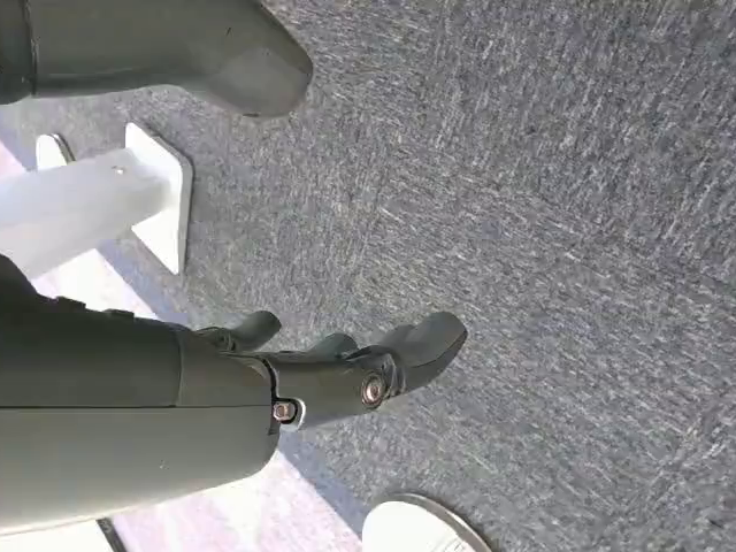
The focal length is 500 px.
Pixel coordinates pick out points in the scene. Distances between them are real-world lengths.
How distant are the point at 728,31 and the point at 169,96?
3.130 feet

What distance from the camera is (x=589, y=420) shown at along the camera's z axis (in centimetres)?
64.8

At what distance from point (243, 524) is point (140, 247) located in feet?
2.789

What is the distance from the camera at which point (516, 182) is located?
2.040 ft

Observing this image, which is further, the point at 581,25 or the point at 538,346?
the point at 538,346

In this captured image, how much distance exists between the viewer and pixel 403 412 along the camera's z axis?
33.80 inches

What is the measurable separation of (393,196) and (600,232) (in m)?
0.286

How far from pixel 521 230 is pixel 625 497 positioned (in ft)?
1.180

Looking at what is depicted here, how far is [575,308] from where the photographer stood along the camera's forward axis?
2.030ft

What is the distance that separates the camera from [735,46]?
0.466m

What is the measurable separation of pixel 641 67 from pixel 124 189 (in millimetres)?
942

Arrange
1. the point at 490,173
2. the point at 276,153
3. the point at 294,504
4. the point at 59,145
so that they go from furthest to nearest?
the point at 59,145 → the point at 294,504 → the point at 276,153 → the point at 490,173

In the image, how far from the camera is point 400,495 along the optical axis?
2.988 feet

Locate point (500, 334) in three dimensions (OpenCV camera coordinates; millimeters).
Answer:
(179, 80, 696)

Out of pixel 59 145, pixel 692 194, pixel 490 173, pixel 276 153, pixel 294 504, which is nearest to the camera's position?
pixel 692 194

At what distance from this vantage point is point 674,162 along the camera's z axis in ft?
1.694

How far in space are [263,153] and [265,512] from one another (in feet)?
3.109

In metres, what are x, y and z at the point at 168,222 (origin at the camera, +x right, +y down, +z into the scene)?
(-0.475, -0.127, 1.147)

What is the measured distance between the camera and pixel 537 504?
28.95 inches

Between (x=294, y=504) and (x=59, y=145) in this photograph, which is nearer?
(x=294, y=504)

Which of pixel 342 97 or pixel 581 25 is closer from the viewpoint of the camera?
pixel 581 25

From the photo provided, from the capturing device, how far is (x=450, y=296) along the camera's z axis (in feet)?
2.401

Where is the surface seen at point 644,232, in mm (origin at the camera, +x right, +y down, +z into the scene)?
(290, -45, 550)
